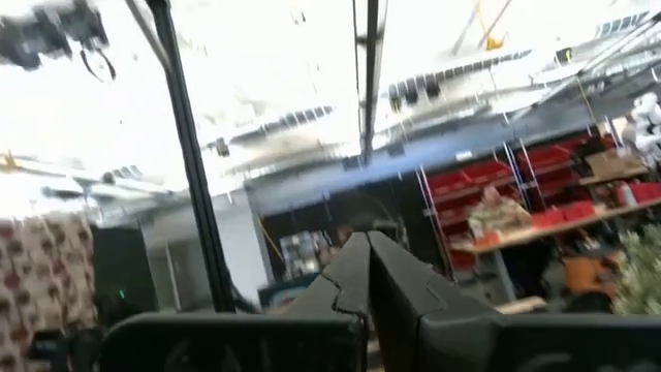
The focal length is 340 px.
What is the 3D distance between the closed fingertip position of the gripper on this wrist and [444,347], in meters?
0.060

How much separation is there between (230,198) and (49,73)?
2.246 m

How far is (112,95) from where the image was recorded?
291.9 cm

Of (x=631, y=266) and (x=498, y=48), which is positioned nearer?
(x=631, y=266)

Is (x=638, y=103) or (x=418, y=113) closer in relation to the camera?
(x=638, y=103)

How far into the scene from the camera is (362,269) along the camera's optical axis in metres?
0.078

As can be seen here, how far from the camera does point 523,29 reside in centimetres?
335.3

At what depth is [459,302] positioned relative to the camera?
0.062 m

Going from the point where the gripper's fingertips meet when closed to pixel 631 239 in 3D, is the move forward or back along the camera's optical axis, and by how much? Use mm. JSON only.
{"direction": "forward", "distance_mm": 232}

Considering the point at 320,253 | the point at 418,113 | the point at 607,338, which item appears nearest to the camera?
the point at 607,338

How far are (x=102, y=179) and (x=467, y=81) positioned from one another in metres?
4.376

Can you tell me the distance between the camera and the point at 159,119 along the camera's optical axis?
3.318 meters

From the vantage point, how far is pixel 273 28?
8.905 feet

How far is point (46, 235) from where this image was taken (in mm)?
2155

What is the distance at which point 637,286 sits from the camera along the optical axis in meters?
0.302

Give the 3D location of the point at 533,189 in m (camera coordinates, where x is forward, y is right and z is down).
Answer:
(3.945, 2.367, 0.017)

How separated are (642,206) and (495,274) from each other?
1.296 metres

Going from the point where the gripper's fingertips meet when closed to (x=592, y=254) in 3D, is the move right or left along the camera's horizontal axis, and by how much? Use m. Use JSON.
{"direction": "right", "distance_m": 2.013}

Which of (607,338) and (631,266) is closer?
(607,338)

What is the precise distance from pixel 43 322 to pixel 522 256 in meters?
3.713

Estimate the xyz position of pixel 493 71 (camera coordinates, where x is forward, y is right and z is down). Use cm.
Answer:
(384.4, 184.2, -133.7)

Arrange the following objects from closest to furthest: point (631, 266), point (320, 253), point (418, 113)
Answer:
point (631, 266)
point (320, 253)
point (418, 113)

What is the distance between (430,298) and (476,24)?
3738mm

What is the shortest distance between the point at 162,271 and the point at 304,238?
86.35 inches

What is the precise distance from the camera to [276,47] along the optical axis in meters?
2.877

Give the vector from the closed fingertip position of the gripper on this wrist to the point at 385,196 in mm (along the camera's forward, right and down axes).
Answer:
(4132, 654, 91)

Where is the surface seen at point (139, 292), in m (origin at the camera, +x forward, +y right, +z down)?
(2.527, -1.461, 0.793)
